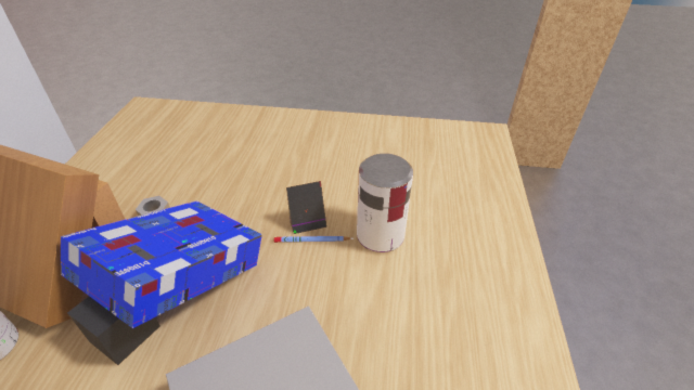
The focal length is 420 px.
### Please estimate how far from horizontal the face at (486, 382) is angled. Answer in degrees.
roughly 0 deg

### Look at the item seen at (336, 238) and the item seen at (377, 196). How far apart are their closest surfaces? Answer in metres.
roughly 0.006m

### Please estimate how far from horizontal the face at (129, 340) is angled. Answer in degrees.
roughly 90 deg

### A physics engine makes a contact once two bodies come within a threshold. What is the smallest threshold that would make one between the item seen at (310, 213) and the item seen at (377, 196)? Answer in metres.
roughly 0.045m

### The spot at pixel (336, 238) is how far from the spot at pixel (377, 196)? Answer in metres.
roughly 0.111m

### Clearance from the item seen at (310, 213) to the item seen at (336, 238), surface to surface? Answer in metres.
roughly 0.010m

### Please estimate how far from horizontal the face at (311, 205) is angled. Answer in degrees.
roughly 70 deg

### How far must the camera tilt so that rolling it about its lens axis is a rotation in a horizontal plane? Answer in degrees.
roughly 48 deg

